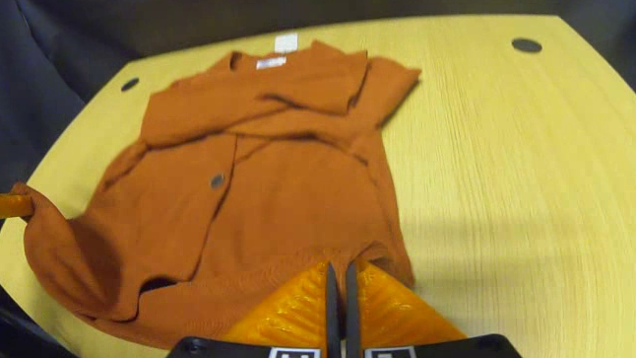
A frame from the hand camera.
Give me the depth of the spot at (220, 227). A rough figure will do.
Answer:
I'd say 32 centimetres.
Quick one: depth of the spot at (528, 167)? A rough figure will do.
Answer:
About 28 centimetres from the camera.
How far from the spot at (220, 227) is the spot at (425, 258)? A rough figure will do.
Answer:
Best guess: 21 centimetres.
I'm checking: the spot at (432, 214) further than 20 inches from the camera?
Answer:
no
